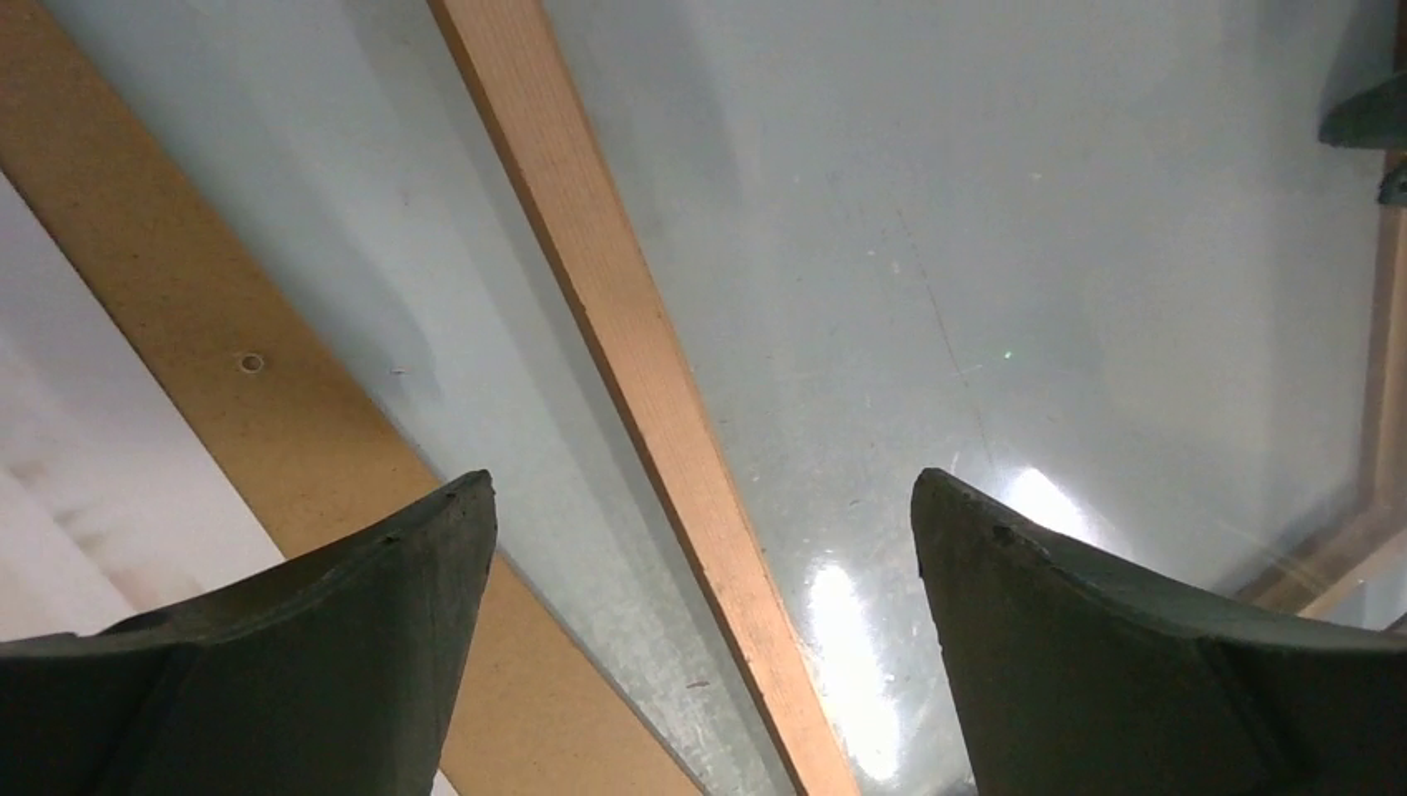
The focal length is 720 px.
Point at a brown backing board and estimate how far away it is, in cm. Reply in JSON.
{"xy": [495, 32], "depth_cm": 13.5}
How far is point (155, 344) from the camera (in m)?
0.136
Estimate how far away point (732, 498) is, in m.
0.191
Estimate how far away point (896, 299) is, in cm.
20.5
